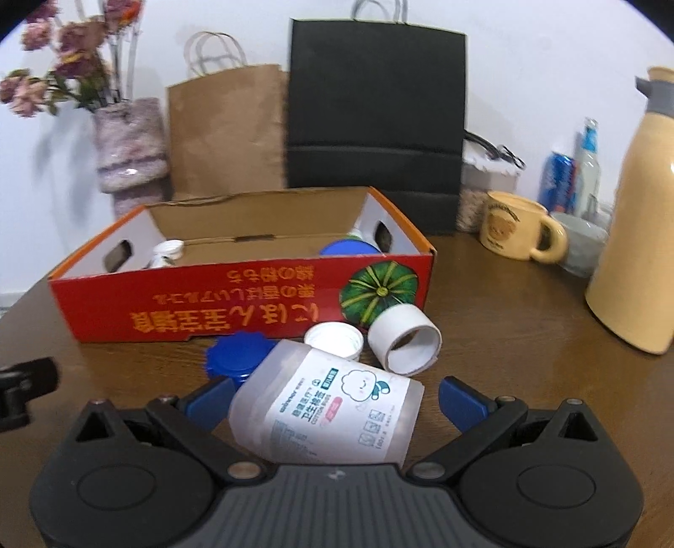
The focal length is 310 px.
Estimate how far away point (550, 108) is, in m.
0.437
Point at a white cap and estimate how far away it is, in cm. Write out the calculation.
Location: (340, 339)
Opposite edges: (310, 328), (362, 347)
Apparent span = sqrt((362 - 310)^2 + (347 - 328)^2) = 55 px
Real span ≈ 4.1 cm
Depth = focal length * real span / apparent span = 310 * 4.1 / 55 = 23.1 cm
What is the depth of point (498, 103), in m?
0.447
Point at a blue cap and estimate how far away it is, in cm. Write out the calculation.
Location: (349, 246)
Opposite edges: (324, 247), (374, 246)
Apparent span = sqrt((374 - 324)^2 + (247 - 246)^2) = 50 px
Real span ≈ 4.7 cm
Depth = focal length * real span / apparent span = 310 * 4.7 / 50 = 29.1 cm
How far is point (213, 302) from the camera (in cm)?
22.0
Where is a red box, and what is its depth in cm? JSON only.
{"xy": [251, 269], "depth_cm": 20.8}
